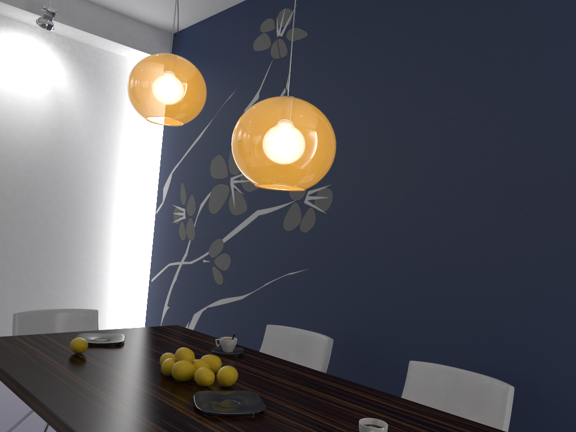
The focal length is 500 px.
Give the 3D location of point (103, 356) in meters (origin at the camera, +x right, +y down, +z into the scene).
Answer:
(-0.81, 0.62, 2.19)

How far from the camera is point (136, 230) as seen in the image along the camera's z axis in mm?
5495

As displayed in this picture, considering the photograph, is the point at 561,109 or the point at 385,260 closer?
the point at 561,109

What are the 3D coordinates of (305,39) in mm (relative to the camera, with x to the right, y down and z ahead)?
(134, -1386, 3907)

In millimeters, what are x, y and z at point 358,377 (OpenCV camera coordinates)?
(455, 1052, 3244)

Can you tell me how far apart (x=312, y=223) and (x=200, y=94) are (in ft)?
5.37

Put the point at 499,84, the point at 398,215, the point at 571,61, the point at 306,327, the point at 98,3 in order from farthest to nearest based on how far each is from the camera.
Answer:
the point at 98,3 → the point at 306,327 → the point at 398,215 → the point at 499,84 → the point at 571,61

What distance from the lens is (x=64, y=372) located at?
1.90 metres

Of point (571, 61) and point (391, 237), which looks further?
point (391, 237)

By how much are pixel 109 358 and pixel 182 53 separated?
12.7ft

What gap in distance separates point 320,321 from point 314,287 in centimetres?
25

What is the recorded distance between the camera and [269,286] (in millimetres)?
3937

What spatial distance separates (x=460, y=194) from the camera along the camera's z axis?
9.36ft

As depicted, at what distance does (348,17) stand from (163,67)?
1914 mm

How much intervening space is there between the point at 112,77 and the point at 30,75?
82 cm

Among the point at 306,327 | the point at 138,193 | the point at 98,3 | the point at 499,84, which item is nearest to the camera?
the point at 499,84

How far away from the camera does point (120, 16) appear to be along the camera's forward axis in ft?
16.4

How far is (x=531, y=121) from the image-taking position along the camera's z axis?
2610mm

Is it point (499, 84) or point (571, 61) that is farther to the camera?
point (499, 84)

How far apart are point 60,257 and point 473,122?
13.2 ft

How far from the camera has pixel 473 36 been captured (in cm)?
289

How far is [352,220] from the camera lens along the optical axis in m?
3.40

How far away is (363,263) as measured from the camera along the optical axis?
330 centimetres
